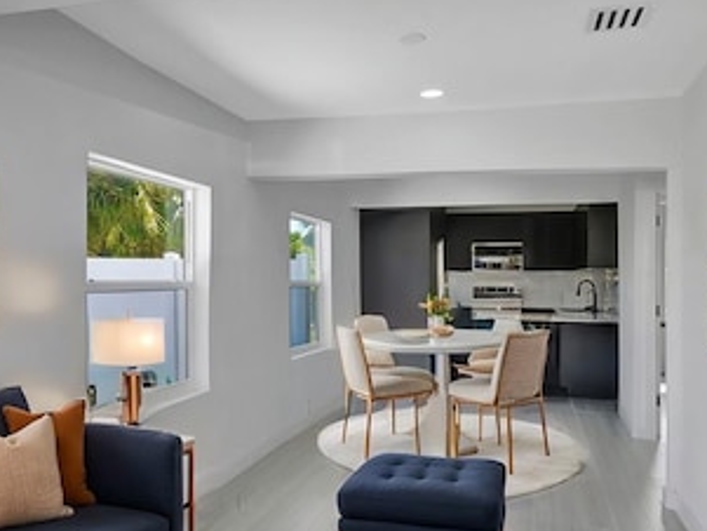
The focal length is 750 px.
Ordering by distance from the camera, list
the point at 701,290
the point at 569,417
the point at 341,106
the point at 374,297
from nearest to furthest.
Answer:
the point at 701,290 → the point at 341,106 → the point at 569,417 → the point at 374,297

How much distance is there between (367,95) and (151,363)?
86.1 inches

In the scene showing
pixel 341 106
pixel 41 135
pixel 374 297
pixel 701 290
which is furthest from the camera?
pixel 374 297

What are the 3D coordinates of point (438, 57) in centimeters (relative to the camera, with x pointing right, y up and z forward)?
(43, 108, 395)

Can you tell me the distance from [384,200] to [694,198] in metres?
3.80

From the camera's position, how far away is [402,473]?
11.6ft

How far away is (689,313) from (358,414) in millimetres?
3733

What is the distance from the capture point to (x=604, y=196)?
7725mm

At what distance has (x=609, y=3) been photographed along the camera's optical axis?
3.24 metres

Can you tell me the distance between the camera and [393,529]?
3.25 metres

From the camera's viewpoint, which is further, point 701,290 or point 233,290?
point 233,290

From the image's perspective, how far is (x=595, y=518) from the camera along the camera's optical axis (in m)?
4.42

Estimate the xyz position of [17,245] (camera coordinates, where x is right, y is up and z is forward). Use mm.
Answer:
(-1472, 88, 3163)

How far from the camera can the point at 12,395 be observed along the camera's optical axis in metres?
3.00

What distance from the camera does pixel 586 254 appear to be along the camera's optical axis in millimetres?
9038

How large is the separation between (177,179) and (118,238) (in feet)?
1.85

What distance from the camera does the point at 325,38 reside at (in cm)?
363

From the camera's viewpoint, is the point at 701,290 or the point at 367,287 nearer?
the point at 701,290

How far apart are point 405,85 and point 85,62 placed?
1854 mm

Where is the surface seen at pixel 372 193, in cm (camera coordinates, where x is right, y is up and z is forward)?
(17, 74, 778)

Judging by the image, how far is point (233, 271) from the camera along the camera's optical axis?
5273mm

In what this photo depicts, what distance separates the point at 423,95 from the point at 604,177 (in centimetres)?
305
